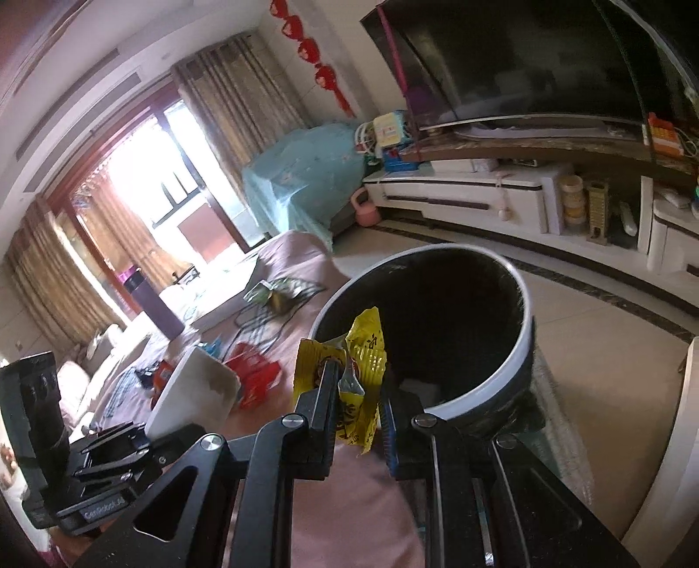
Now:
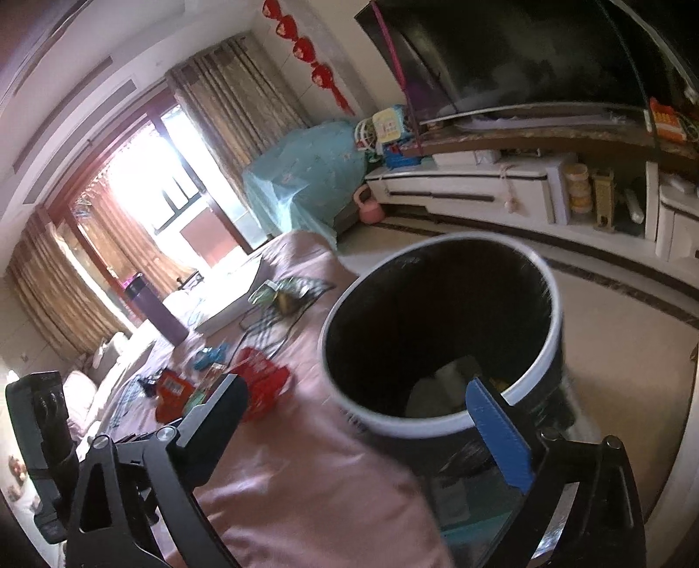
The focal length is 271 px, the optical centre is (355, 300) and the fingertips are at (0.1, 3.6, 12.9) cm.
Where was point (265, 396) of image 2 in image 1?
[257, 389]
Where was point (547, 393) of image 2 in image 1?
[513, 395]
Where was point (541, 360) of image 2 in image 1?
[508, 364]
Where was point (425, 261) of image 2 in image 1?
[411, 267]
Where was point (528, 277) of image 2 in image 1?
[506, 286]
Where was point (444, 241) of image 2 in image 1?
[429, 250]
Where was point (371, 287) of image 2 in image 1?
[360, 291]
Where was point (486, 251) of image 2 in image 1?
[468, 260]
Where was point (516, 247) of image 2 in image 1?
[496, 258]
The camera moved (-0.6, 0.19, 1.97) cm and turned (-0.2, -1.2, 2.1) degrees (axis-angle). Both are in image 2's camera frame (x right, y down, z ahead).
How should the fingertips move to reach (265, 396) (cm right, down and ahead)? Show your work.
Match in image 1: (257, 389)
Lens distortion: small
Corrected for the turn = (257, 389) rotated by (0.2, 1.2, -2.1) degrees = (267, 391)
Disparity in y = 391 - 396 = -5 px, too small to triangulate
Depth by eye: about 23.4 cm
Right of the camera: about -8.4 cm
Down from the camera: about 9.1 cm
From the fingertips = (right, down, depth) - fingertips = (-8.4, 9.1, 23.4) - (0.1, 3.6, 12.9) = (-8.5, 5.5, 10.5) cm
Between the fingers? no
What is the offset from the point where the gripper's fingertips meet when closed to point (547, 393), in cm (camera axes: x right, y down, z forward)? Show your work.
Match in image 1: (513, 395)
Lens distortion: too large to triangulate
Depth by eye: about 12.7 cm
Right of the camera: about 11.7 cm
Down from the camera: about 5.7 cm
From the fingertips = (right, down, depth) - fingertips = (11.7, 5.7, 12.7) - (0.1, 3.6, 12.9) = (11.6, 2.1, -0.2) cm
Between the fingers? no
